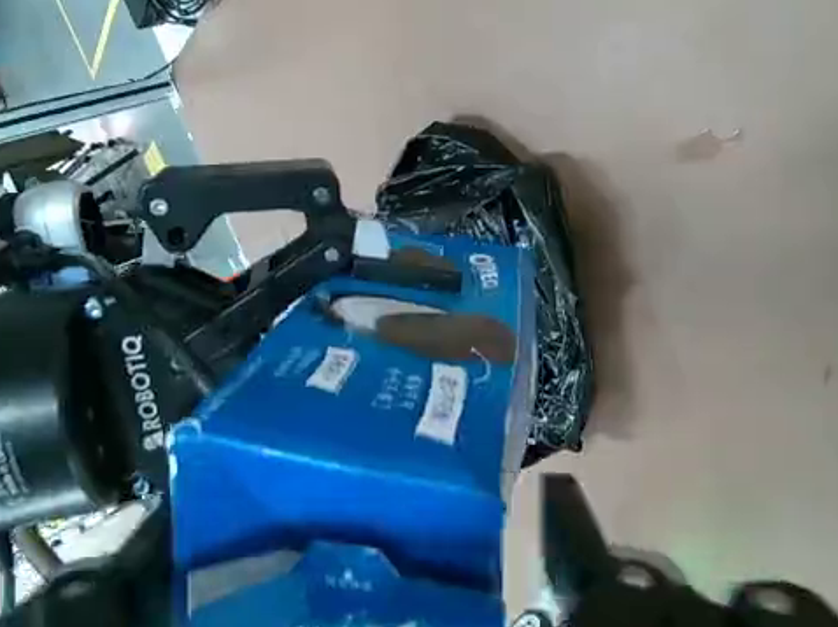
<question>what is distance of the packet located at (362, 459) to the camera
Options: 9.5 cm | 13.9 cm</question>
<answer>9.5 cm</answer>
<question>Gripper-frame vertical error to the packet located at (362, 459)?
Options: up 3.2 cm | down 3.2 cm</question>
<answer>up 3.2 cm</answer>
